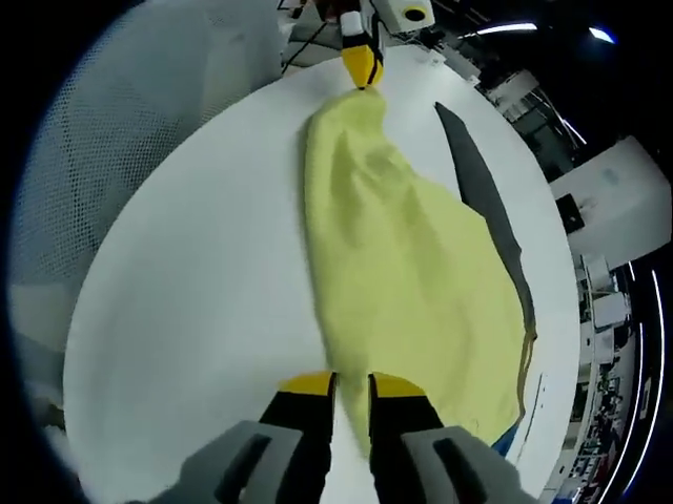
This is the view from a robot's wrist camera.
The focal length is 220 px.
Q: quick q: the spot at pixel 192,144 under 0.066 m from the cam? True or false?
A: false
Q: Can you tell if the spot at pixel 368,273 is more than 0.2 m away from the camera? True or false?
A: false
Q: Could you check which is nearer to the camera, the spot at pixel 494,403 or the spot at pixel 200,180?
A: the spot at pixel 200,180
